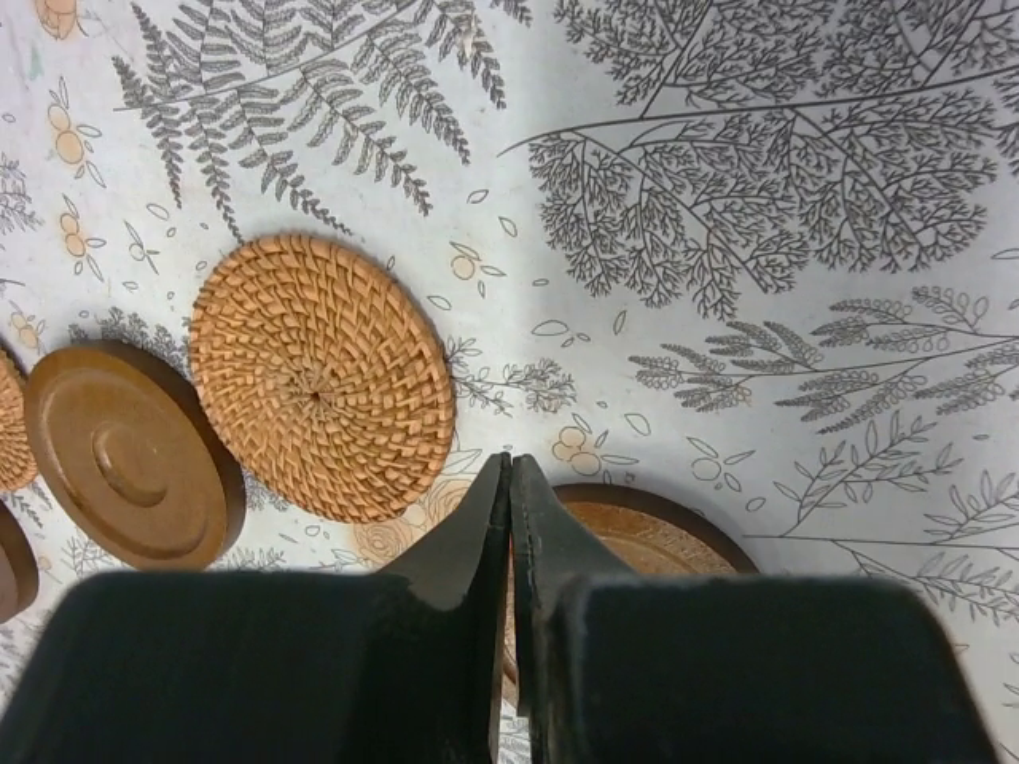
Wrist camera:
Side to side, the width of the tan woven coaster seen at (320,373) is about 103 millimeters.
The tan woven coaster seen at (320,373) lies at roughly 213 millimeters from the camera.
